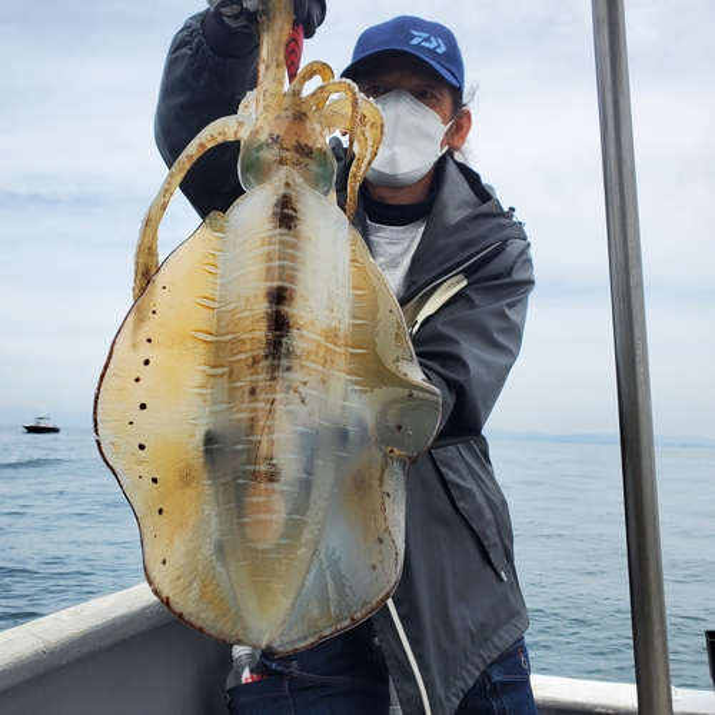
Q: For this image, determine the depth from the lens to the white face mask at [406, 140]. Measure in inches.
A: 68.4 in
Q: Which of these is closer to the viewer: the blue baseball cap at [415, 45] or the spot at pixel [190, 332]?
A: the spot at pixel [190, 332]
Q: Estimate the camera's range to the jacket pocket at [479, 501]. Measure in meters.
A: 1.723 m
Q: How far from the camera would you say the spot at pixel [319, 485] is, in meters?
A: 1.108 m
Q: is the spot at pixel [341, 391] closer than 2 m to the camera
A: yes
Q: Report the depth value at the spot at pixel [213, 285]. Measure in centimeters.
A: 113.7 cm
